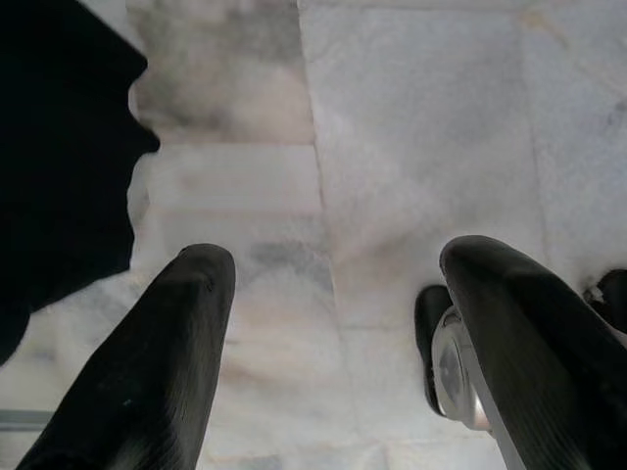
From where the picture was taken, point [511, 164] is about 23.3 inches away.
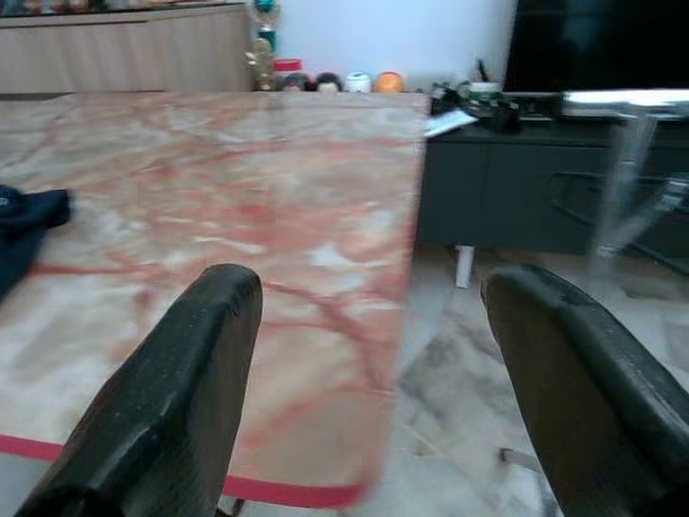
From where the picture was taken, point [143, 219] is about 14.7 inches away.
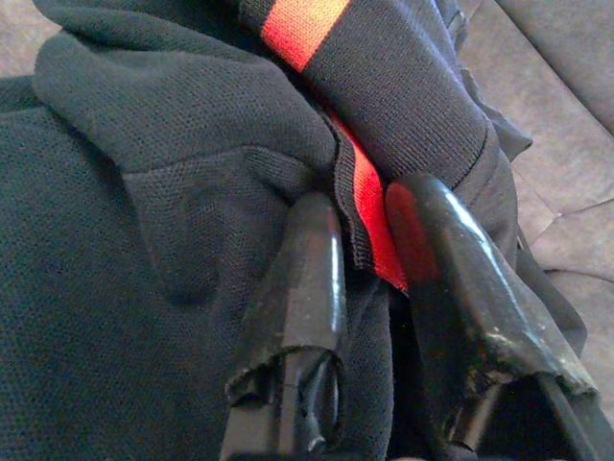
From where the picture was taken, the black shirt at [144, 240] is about 3.3 inches away.
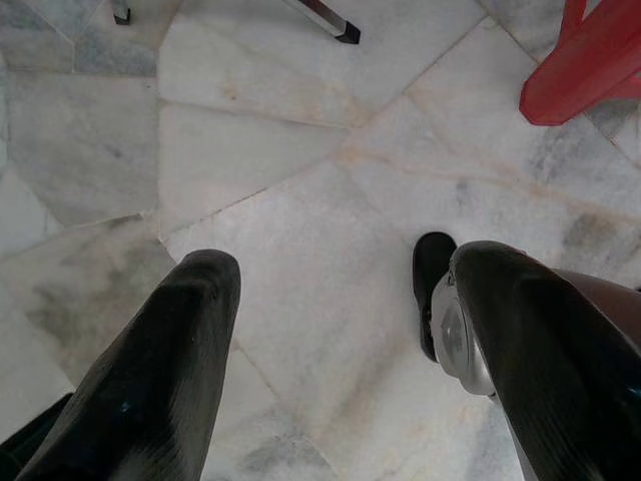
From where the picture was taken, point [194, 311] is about 2.8 inches away.
